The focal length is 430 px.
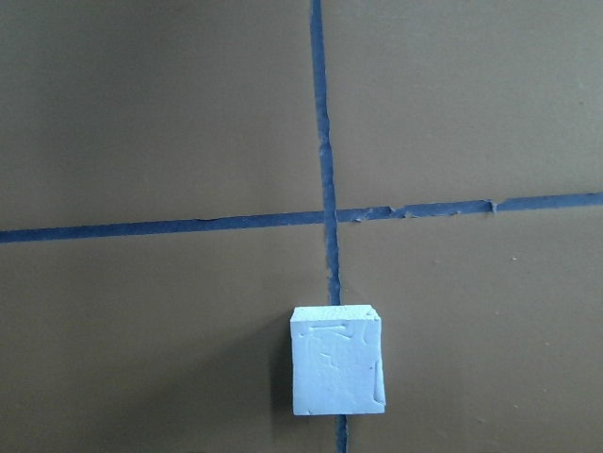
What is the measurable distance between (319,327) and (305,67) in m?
0.184

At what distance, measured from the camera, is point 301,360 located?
25.3 centimetres

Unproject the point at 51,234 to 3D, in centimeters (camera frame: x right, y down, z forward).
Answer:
(-18.5, 0.7, 32.1)

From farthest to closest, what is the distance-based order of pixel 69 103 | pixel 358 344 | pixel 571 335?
pixel 69 103
pixel 571 335
pixel 358 344

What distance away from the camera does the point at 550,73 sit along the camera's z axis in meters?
0.308

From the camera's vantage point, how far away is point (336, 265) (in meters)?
0.310

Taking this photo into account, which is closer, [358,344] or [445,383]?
[358,344]

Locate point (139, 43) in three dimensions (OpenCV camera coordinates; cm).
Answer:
(-12.0, -13.4, 32.2)

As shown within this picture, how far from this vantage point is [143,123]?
32.0 cm

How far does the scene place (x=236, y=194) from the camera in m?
0.315

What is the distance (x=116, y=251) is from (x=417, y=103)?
0.799 feet

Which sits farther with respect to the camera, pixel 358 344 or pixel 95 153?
pixel 95 153

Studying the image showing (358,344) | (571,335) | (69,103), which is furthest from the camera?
(69,103)

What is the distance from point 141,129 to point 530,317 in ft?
1.016

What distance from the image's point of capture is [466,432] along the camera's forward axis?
0.305 m

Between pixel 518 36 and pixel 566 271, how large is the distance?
0.170 metres

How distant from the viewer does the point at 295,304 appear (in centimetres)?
31.1

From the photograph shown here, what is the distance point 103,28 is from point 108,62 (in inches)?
1.03

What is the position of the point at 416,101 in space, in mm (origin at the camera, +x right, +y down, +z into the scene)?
(82, -88, 311)

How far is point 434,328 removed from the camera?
0.307 m

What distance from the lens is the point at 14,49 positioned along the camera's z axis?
1.071 ft

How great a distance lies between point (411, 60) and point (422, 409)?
0.813 ft

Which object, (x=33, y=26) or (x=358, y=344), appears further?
(x=33, y=26)
